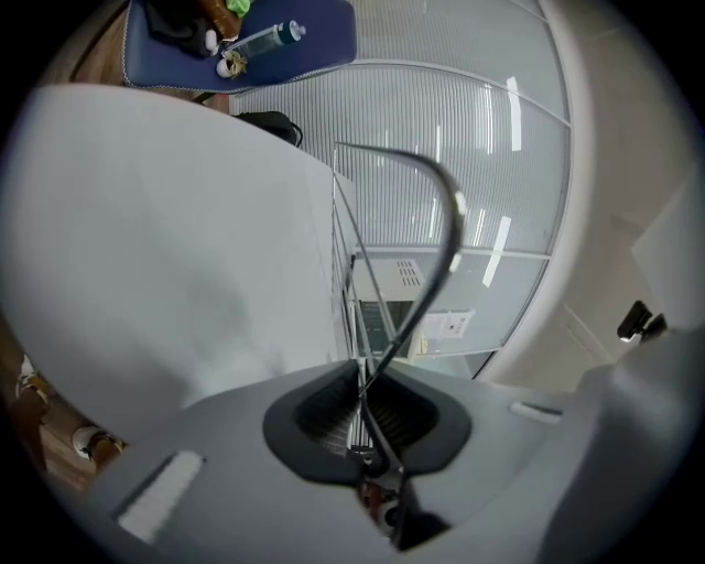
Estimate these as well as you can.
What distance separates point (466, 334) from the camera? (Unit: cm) 132.6 centimetres
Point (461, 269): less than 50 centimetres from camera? no
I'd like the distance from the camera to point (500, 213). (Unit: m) 0.801 metres
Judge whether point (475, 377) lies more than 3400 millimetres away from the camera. no
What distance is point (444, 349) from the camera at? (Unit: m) 1.439 metres
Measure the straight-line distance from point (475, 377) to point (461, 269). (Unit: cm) 186.0 centimetres
